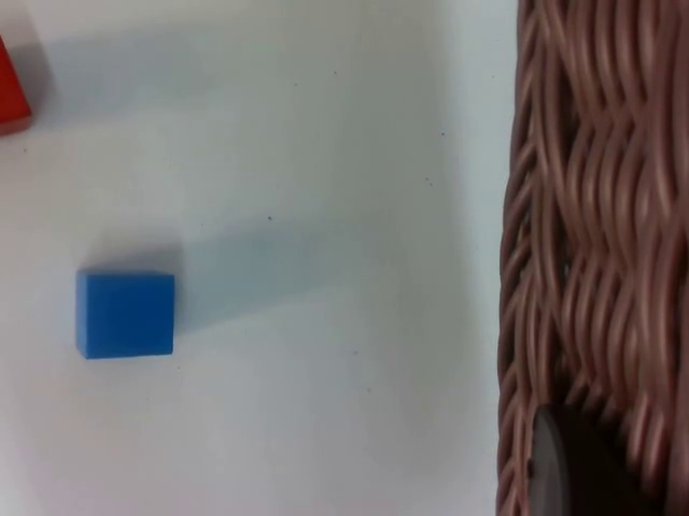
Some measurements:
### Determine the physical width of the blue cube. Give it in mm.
33

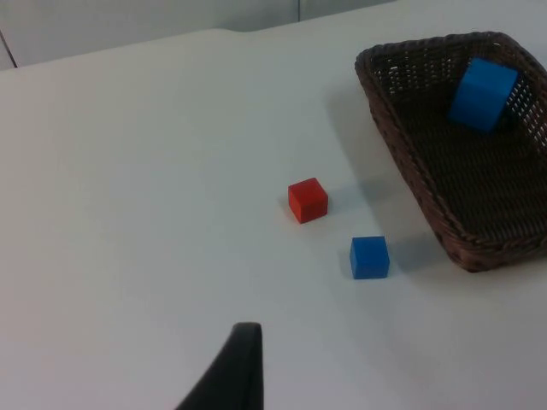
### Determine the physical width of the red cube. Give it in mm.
42

